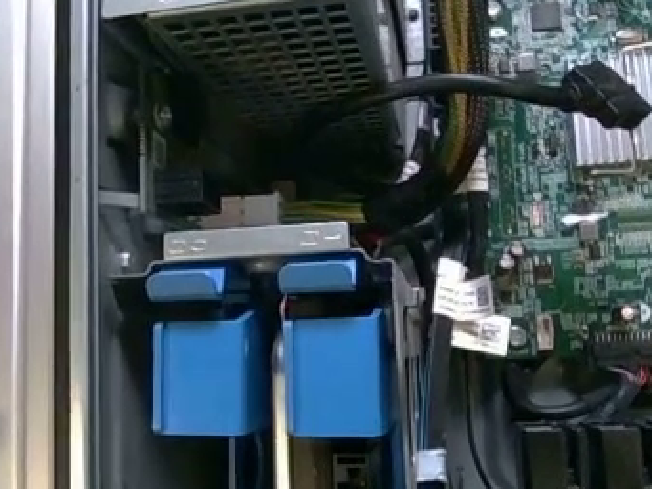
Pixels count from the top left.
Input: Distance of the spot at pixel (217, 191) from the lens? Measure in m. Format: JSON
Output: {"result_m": 0.207}
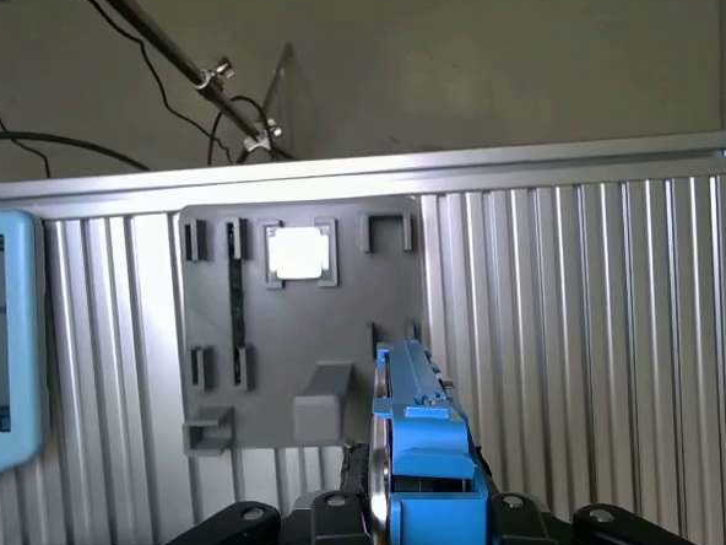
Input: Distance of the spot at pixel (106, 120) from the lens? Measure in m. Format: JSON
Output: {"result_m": 1.284}
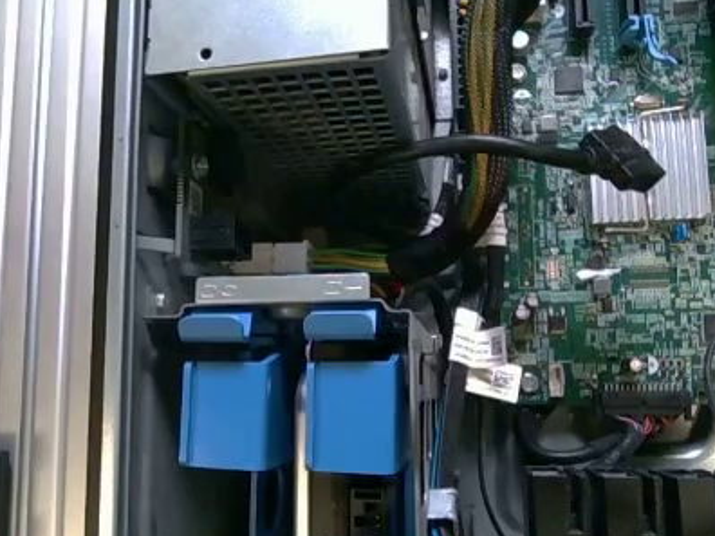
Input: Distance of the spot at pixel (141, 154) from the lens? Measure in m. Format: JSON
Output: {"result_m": 0.184}
